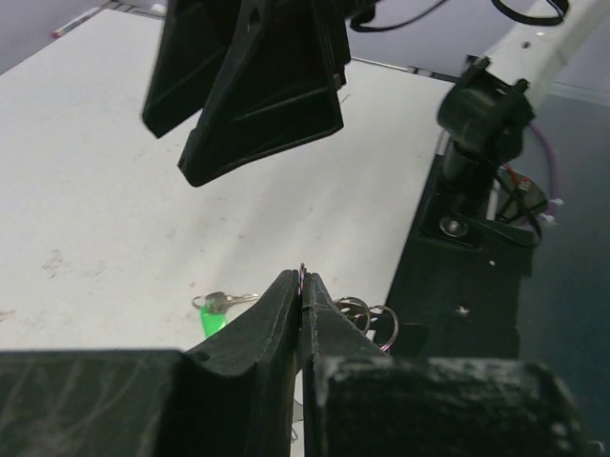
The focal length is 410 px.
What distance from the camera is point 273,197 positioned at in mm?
510

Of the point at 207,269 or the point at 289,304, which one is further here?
the point at 207,269

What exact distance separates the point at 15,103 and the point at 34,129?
0.08 m

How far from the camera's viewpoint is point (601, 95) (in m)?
0.64

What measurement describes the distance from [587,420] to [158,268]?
43.4 cm

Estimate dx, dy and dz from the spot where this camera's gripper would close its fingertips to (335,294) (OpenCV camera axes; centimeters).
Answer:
(3.3, 5.0, 27.6)

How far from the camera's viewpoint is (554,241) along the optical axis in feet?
1.52

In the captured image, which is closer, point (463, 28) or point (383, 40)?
point (463, 28)

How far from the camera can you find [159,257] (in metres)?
0.46

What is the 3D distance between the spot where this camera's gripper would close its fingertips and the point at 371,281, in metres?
0.30

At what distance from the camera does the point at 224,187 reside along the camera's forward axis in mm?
522

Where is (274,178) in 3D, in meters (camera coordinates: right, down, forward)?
(-0.038, -0.064, 0.531)

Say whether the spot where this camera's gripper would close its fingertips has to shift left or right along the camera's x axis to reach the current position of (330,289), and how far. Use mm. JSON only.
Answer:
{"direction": "right", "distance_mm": 28}

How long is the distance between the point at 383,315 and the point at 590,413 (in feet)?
0.65

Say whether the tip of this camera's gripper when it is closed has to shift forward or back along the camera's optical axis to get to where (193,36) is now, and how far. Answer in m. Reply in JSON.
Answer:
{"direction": "forward", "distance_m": 0.069}

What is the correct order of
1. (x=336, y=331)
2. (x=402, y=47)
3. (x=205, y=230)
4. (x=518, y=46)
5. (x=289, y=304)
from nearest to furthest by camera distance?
1. (x=336, y=331)
2. (x=289, y=304)
3. (x=518, y=46)
4. (x=205, y=230)
5. (x=402, y=47)

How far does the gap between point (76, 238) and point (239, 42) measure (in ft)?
1.29

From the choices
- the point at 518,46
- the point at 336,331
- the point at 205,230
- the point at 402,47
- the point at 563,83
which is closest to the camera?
the point at 336,331

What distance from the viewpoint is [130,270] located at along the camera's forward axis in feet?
1.47

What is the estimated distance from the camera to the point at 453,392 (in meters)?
0.03

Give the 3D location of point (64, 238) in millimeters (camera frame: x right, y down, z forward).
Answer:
(-275, 12, 476)

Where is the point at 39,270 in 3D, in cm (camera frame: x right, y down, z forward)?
(-28.7, 4.6, 44.9)

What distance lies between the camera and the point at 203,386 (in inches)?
1.66

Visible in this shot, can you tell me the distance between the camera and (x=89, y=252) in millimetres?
463

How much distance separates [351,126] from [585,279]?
352 millimetres

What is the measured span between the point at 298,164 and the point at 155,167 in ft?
0.62

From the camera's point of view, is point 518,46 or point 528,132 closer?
point 518,46
